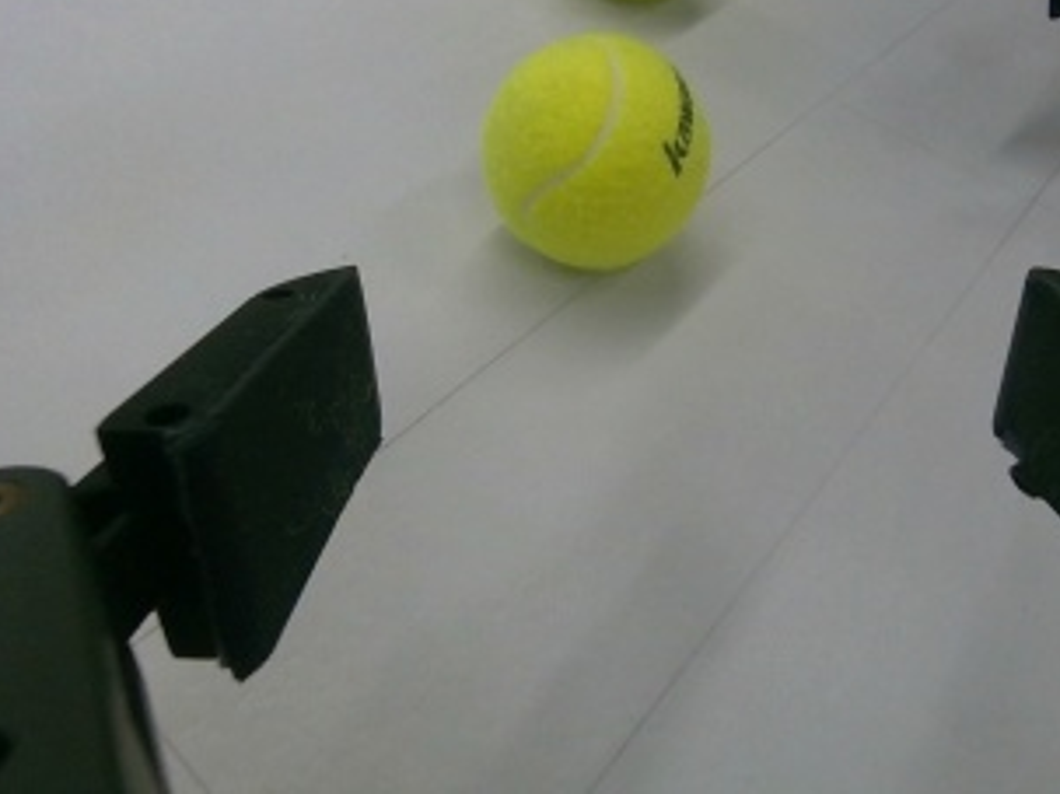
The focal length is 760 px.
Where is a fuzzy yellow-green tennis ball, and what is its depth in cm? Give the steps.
Position in the image: (596, 141)
Opposite edges: (596, 36), (596, 267)
Size in pixels = 267 - 36 = 231 px
Physical size ≈ 6.2 cm
Distance from the camera = focal length * physical size / size in pixels = 760 * 6.2 / 231 = 20.4 cm
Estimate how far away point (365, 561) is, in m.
0.173
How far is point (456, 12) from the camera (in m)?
0.334
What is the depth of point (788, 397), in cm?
21.7
